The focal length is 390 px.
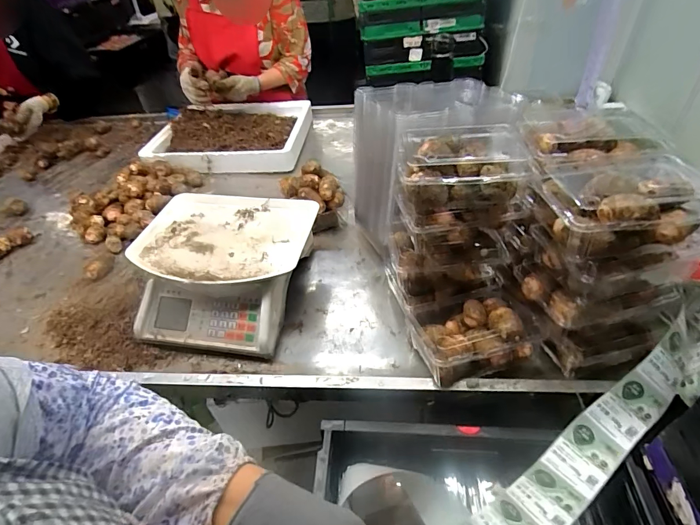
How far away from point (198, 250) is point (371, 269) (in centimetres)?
33.0

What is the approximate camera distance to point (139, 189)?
1.044 metres

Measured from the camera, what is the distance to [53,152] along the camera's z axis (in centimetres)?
137.2

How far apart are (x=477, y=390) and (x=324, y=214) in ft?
1.594

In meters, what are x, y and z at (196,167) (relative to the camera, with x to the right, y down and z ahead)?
(-0.454, -0.279, 1.159)

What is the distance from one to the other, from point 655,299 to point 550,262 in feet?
0.438

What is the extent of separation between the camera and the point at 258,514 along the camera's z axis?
274mm

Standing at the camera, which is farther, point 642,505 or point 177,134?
point 177,134

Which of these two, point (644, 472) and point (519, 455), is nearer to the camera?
point (644, 472)

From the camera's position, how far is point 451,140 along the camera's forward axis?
0.558 metres

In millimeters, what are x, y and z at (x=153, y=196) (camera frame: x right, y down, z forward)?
(-515, -172, 1029)

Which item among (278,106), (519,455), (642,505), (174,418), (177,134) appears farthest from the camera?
(278,106)

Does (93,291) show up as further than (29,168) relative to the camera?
No

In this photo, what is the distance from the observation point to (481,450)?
0.568 meters

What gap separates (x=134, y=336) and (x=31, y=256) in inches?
19.46

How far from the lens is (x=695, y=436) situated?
0.410 metres

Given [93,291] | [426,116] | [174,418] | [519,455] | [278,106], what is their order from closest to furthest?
1. [174,418]
2. [519,455]
3. [426,116]
4. [93,291]
5. [278,106]

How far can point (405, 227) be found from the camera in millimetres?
678

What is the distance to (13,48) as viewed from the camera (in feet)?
5.021

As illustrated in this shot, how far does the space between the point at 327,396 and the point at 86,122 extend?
1.623 metres

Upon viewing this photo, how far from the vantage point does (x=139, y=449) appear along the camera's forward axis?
312 mm

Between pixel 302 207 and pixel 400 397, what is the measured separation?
38.4cm

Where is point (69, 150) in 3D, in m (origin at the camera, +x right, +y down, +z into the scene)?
(-1.000, -0.398, 1.400)
